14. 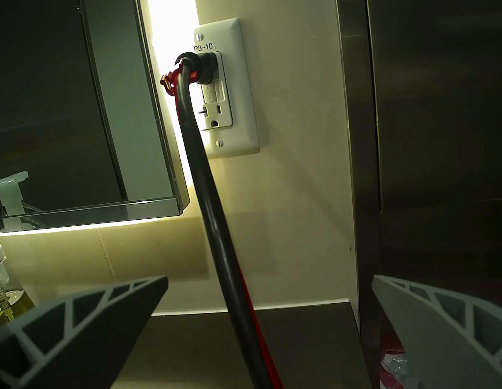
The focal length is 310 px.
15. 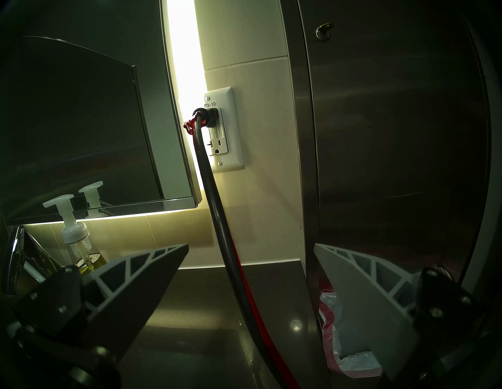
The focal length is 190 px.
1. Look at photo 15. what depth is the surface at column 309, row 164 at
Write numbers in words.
Eleven inches
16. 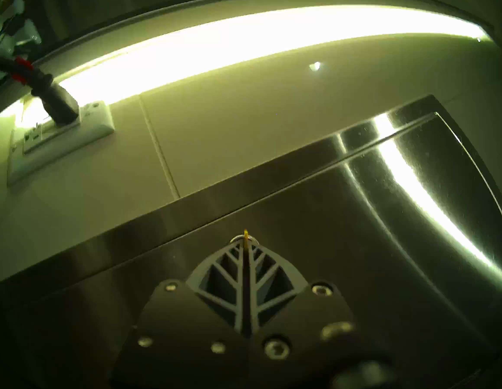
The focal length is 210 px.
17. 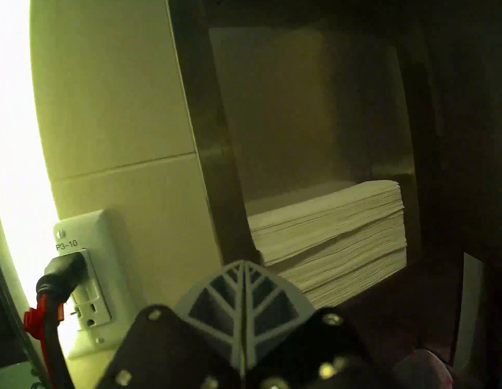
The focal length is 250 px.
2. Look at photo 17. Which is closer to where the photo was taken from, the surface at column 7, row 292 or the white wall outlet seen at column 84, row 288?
The surface at column 7, row 292
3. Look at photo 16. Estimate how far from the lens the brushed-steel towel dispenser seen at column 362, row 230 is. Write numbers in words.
Six inches
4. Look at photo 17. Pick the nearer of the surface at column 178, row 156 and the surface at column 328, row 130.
The surface at column 178, row 156
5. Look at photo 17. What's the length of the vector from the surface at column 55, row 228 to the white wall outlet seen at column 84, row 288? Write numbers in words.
Two inches
